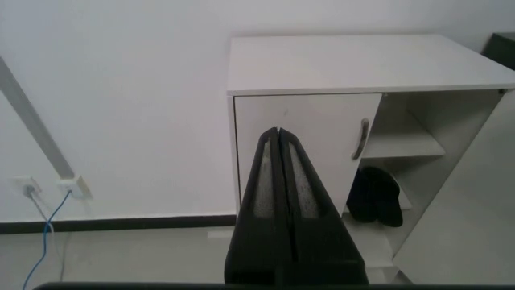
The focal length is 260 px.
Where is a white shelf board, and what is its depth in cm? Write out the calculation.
Pixel: (408, 63)
Edge pixels: (230, 66), (493, 61)
Span in the image = √((493 - 230)² + (66 - 61)²) = 263 px
Actual span ≈ 54.2 cm
Depth = focal length × actual span / span in the image = 260 × 54.2 / 263 = 53.6 cm
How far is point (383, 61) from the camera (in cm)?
52.6
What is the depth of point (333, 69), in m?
0.492
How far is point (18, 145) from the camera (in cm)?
83.4
